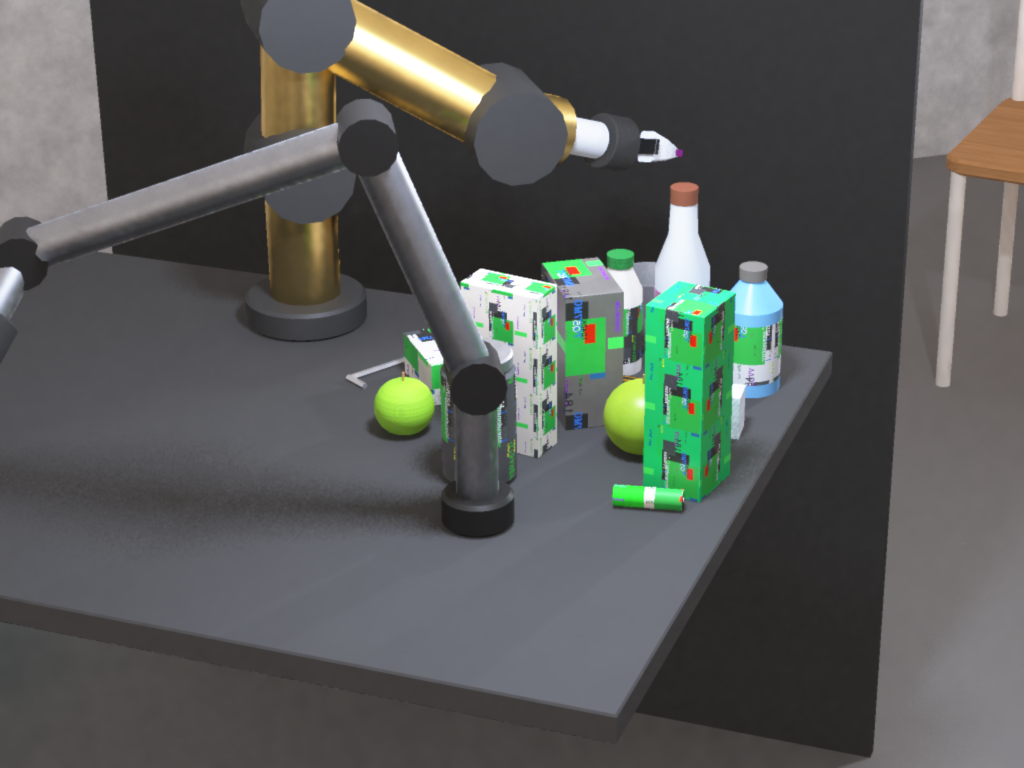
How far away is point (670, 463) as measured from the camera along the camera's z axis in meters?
2.304

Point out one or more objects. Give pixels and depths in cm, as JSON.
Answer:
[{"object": "battery", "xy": [648, 497], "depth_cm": 228.3}, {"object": "hex key", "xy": [372, 370], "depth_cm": 259.0}]

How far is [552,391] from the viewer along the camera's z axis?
239.4 cm

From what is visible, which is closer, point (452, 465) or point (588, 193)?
point (452, 465)

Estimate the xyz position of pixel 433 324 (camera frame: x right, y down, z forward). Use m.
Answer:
(-0.074, -0.056, 2.161)

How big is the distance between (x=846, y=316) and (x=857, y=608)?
0.437 m

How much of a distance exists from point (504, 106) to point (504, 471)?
0.452m

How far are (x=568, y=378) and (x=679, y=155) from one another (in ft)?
1.447

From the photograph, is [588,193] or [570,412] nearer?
[570,412]

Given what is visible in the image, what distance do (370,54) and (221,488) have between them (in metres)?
0.537

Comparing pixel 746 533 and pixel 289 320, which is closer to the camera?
pixel 289 320

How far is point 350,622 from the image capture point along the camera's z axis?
2101mm

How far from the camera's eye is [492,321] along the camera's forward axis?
235.9 centimetres

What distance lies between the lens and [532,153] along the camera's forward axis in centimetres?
257.8

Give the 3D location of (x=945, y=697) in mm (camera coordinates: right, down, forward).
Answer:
(645, 466, 3409)

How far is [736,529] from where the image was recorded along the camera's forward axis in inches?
90.26

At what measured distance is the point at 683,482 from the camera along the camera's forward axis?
7.560 feet

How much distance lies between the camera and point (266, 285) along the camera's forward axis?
8.994 feet
